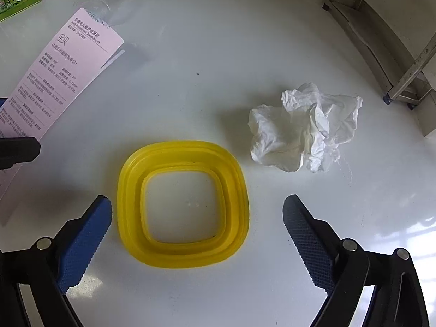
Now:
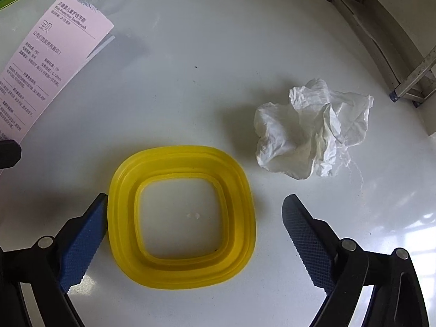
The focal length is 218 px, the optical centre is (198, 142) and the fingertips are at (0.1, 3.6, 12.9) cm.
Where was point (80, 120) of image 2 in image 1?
[92, 120]
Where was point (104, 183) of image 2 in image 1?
[113, 174]
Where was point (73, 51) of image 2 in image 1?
[88, 62]
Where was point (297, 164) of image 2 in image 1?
[289, 159]
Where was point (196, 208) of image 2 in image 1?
[196, 198]
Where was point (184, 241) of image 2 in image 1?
[185, 227]
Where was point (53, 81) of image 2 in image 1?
[70, 88]
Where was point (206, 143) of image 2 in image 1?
[205, 139]
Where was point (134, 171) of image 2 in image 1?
[141, 164]
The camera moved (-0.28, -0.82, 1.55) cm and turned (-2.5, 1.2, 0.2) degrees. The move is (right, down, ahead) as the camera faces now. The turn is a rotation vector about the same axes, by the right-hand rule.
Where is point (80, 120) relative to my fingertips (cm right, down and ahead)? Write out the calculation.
Match in image 1: (92, 120)
Lens distortion: too large to triangulate
Estimated depth ≈ 13.6 cm
Right of the camera ≈ -8.2 cm
Down from the camera ≈ -1.6 cm
From the fingertips = (right, down, depth) - fingertips = (-8.2, -1.6, 13.6) - (0.1, 3.6, 12.9) = (-8.3, -5.2, 0.7) cm
Would the fingertips close on that exact spot? no
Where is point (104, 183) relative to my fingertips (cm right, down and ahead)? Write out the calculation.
Match in image 1: (113, 174)
Lens distortion: small
With the camera's turn undone = (113, 174) rotated by (2.5, -1.2, -0.2) degrees = (108, 165)
Shift in y = 165 - 183 = -18 px
Pixels from centre = 165 - 142 = 23 px
Depth = (focal length · move down - pixels from centre · move ahead) / shift = (218 · (-0.82) - 23 · 1.55) / (-18) = (-178.76 - 35.65) / (-18) = -214.41 / (-18) = 11.9 cm
Right of the camera ≈ -5.6 cm
Down from the camera ≈ 2.4 cm
From the fingertips = (right, down, depth) - fingertips = (-5.6, 2.4, 11.9) - (0.1, 3.6, 12.9) = (-5.7, -1.2, -1.0) cm
Would the fingertips close on that exact spot? no
